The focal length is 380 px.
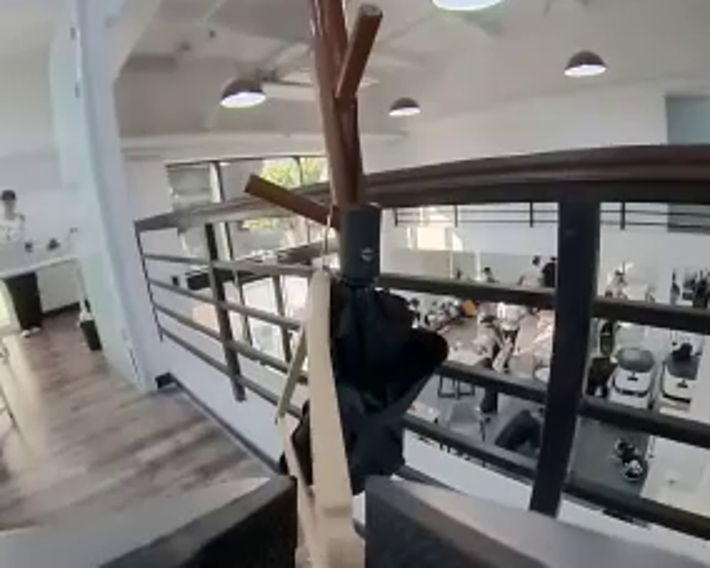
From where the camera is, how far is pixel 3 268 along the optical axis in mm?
2908

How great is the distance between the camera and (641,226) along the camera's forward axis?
4.833 m

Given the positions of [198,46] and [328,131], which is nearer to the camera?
[328,131]

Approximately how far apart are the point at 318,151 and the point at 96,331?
4.921 metres

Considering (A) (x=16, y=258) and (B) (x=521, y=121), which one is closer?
(A) (x=16, y=258)

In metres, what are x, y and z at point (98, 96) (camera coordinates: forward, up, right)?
(1.691, 1.048, -1.389)

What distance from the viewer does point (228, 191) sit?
6.042 metres

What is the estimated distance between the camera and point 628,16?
381.6cm

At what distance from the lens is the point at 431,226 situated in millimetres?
7377

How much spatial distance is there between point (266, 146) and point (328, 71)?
602.1 centimetres

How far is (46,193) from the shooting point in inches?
134.59

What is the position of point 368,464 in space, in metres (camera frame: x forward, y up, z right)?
(0.311, -0.157, 0.013)

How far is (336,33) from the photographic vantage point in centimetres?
29.7

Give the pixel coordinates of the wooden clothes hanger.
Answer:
(326, 459)

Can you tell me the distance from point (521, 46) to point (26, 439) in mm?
7054

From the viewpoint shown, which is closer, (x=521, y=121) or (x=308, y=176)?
(x=521, y=121)

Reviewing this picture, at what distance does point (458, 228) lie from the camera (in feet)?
22.928

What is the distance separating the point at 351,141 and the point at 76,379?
9.811 ft
